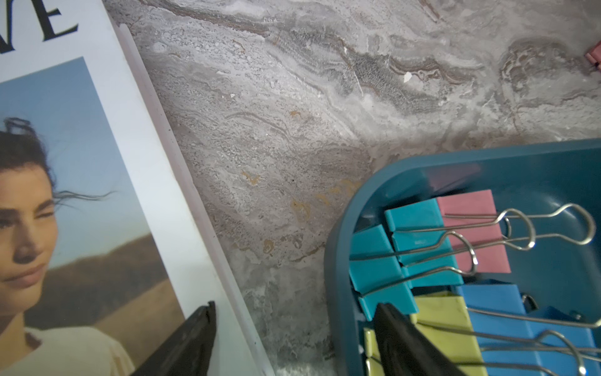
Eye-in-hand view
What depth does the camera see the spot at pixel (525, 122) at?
19.6 cm
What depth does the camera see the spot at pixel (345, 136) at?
16.7 cm
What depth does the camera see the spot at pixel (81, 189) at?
9.7 cm
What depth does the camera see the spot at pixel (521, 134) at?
19.2 cm
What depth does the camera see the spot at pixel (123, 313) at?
8.8 cm
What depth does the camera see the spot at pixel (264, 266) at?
13.8 cm
